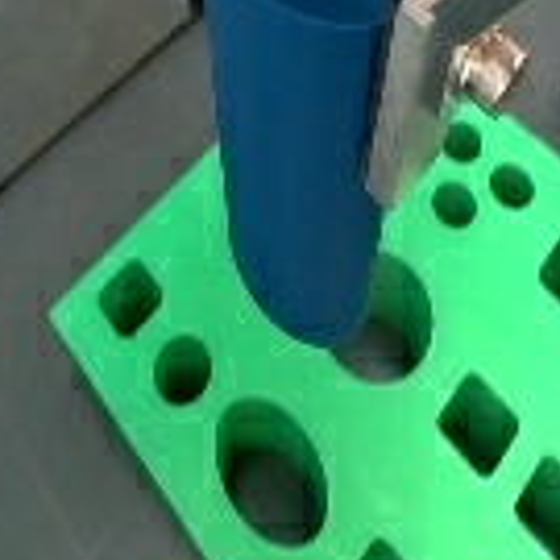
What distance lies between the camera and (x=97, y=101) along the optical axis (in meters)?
0.427

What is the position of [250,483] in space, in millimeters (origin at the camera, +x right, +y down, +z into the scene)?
(-15, 75, 330)

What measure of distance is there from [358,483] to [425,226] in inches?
4.09

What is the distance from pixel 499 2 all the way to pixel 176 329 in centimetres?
22.1

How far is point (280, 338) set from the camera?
306 millimetres

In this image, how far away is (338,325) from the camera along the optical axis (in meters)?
0.200

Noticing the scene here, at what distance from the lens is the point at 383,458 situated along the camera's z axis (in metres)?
0.283

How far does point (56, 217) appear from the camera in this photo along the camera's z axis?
0.395 m

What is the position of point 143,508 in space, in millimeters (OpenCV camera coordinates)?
(-68, 84, 328)

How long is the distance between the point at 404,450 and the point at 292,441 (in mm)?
53

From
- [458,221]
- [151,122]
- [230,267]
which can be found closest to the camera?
[230,267]

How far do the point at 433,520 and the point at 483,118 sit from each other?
0.167 metres

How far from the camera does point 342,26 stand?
0.119 m

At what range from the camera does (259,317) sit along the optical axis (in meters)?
0.310

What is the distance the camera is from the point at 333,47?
4.82 inches

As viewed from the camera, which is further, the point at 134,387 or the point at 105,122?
the point at 105,122

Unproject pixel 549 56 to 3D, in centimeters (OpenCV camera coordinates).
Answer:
(18.2, -11.4, 43.4)

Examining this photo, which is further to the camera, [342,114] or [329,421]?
[329,421]

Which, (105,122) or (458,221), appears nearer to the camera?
(458,221)

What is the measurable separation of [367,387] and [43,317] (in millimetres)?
190

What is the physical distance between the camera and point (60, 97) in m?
0.412

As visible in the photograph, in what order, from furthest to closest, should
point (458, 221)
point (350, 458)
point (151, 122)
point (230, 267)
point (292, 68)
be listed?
point (151, 122) > point (458, 221) > point (230, 267) > point (350, 458) > point (292, 68)

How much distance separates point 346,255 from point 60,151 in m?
0.295
